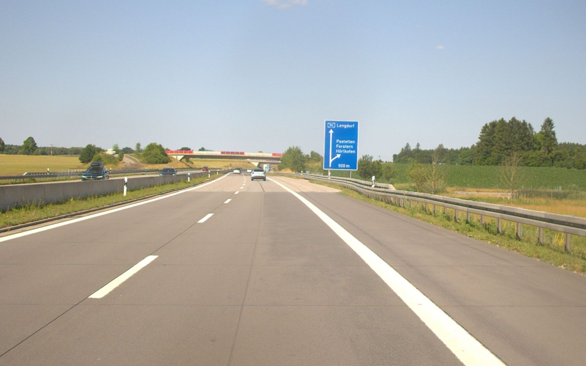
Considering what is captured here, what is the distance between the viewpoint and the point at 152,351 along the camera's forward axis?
883cm

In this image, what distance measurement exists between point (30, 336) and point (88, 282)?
449cm

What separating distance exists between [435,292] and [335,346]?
168 inches

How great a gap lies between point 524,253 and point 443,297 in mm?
7276

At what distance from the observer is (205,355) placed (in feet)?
28.6

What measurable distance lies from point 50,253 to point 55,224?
8906mm

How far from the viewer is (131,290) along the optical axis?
43.4 feet

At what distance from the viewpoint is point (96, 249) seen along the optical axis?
64.1ft

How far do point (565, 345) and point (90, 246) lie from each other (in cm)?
1268

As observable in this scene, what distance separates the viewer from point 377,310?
11.5 m

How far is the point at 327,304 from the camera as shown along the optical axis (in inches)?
470

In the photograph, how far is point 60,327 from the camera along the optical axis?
10.1m

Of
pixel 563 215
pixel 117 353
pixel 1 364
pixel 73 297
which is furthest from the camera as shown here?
pixel 563 215

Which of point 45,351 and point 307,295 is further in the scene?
point 307,295

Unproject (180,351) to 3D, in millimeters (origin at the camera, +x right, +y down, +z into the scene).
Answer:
(-950, 1404, 8980)

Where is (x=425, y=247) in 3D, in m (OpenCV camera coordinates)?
(2.55, 1.25, 20.65)

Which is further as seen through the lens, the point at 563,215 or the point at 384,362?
the point at 563,215

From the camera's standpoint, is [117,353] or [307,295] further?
[307,295]

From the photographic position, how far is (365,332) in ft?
33.5

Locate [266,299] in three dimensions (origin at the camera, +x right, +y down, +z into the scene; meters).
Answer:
(-0.31, 1.35, 12.48)

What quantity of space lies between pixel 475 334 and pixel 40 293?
18.3 feet

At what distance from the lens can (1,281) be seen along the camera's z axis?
46.5ft

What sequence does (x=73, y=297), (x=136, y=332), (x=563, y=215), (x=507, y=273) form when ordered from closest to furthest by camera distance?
(x=136, y=332) → (x=73, y=297) → (x=507, y=273) → (x=563, y=215)
